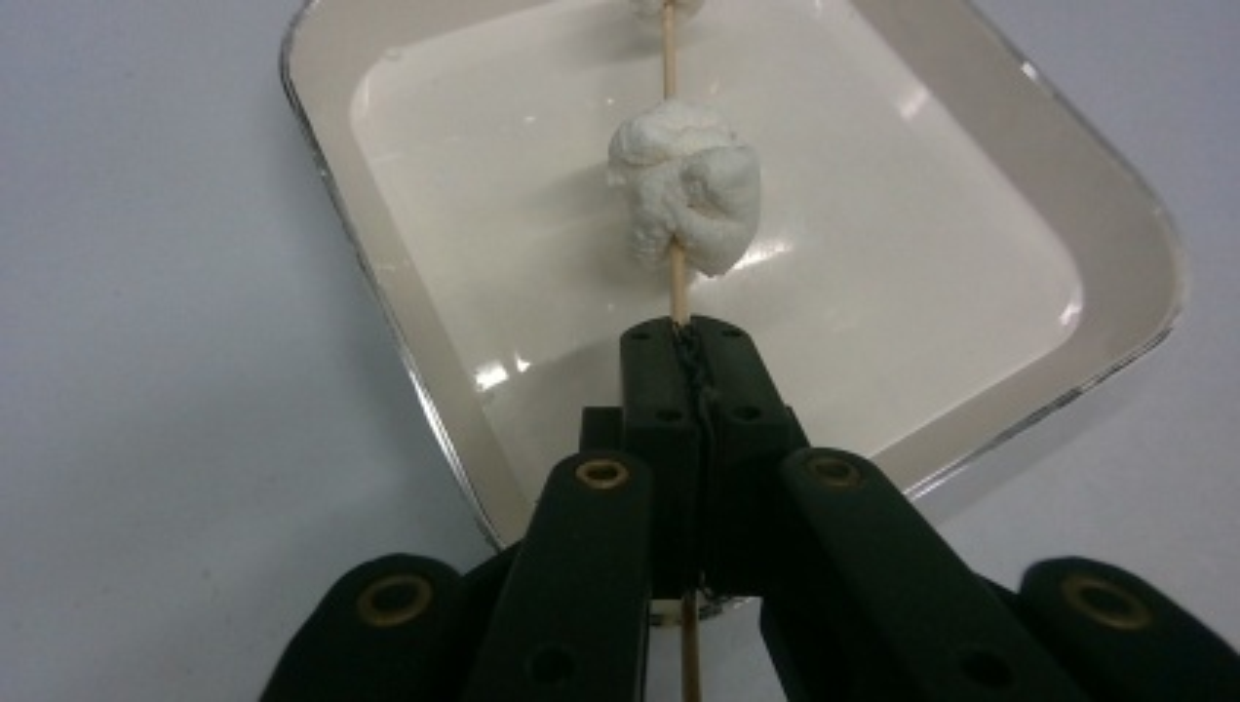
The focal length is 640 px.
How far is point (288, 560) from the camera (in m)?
0.109
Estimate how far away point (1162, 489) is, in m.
0.127
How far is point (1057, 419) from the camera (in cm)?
13.1
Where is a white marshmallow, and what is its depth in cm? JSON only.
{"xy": [685, 171], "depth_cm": 9.6}
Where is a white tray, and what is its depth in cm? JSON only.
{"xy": [954, 285], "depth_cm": 14.0}
